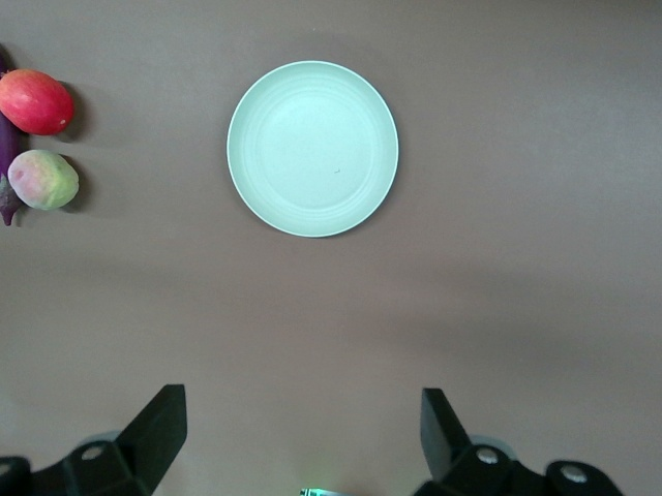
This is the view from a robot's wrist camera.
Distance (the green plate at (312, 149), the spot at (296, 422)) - 432 millimetres
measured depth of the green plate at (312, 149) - 545 millimetres
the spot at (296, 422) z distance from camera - 649 millimetres
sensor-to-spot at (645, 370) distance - 598 millimetres
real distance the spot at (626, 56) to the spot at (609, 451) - 586 millimetres
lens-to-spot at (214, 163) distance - 562 millimetres
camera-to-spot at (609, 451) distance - 632 millimetres
